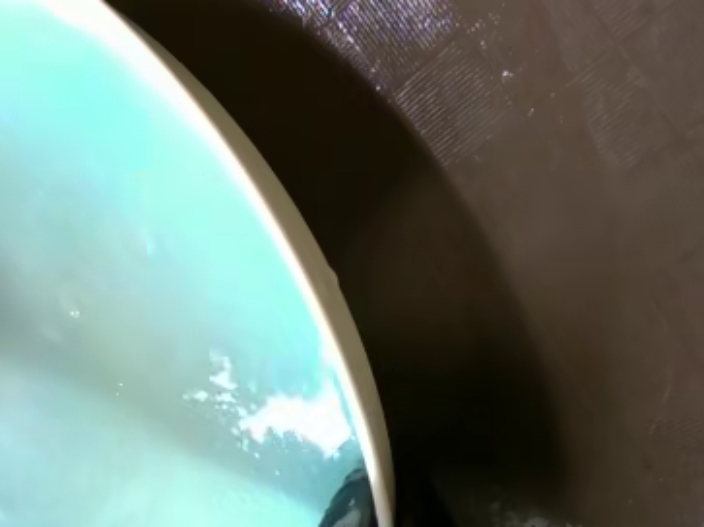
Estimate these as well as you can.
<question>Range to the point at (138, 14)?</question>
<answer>Somewhere near 0.097 metres.</answer>
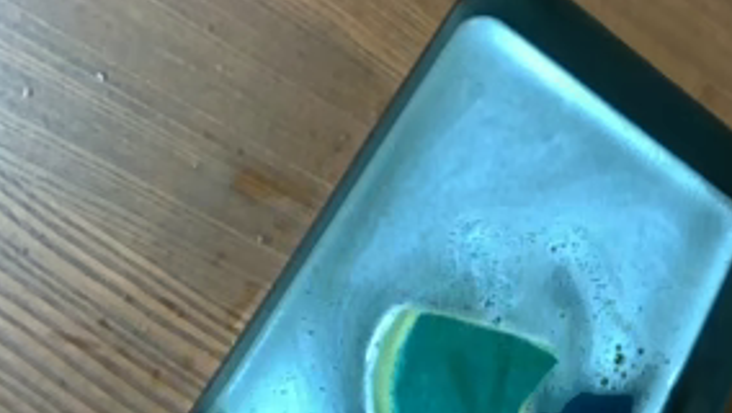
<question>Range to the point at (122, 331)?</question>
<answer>Somewhere near 0.325 metres.</answer>
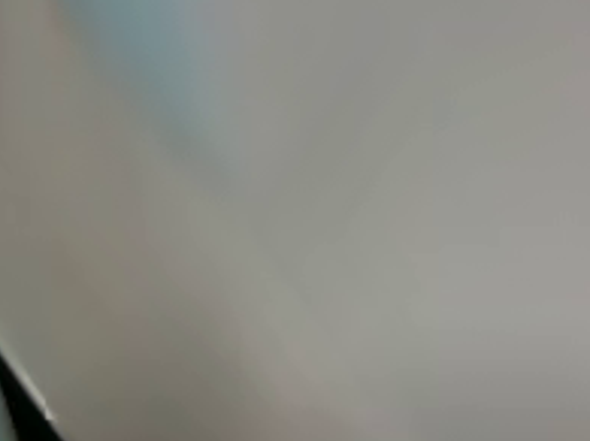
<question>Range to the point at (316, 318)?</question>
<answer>Somewhere near 0.082 metres.</answer>
